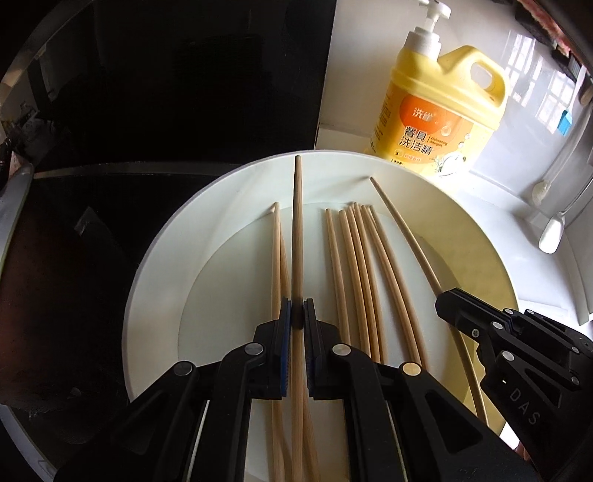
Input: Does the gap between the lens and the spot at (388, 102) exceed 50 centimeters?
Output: no
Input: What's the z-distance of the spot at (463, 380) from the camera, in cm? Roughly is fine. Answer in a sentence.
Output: The camera is separated from the spot at (463, 380) by 14 centimeters.
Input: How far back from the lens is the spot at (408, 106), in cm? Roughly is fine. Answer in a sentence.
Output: In camera coordinates, the spot at (408, 106) has a depth of 16 centimeters.
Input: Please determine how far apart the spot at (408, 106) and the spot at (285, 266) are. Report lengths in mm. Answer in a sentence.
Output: The segment joining the spot at (408, 106) and the spot at (285, 266) has a length of 187 millimeters.
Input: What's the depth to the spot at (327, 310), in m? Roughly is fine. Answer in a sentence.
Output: The distance between the lens and the spot at (327, 310) is 0.17 meters.
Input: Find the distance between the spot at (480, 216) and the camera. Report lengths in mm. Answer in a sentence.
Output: Measured from the camera, the spot at (480, 216) is 284 millimeters away.
